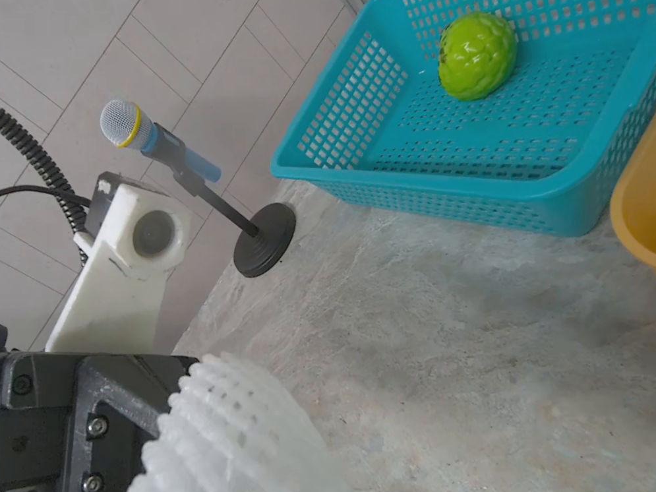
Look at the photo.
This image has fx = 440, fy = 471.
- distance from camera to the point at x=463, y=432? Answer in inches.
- Estimated at 13.5 in.
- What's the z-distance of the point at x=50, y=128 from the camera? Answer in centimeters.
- About 58.6 cm from the camera.
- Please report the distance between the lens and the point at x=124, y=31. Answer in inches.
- About 24.2 in.
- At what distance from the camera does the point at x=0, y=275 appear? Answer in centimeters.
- I'd say 57.7 cm.
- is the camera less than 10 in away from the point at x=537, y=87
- No
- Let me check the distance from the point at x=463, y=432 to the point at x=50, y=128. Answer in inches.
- Roughly 24.3 in in a straight line.
